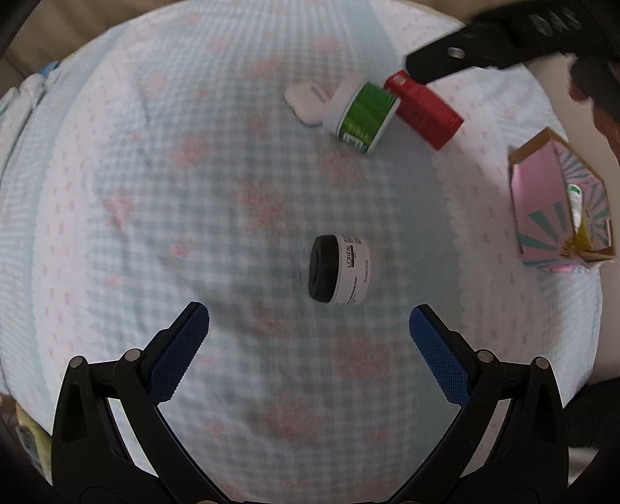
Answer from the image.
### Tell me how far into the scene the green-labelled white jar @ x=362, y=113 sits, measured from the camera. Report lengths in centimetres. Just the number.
19.7

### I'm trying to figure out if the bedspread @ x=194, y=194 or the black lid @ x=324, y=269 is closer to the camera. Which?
black lid

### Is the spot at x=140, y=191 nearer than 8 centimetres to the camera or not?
No

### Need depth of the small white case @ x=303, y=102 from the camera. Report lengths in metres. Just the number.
0.244

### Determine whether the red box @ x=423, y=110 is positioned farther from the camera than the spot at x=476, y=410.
Yes

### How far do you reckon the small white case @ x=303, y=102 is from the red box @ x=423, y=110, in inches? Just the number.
5.6

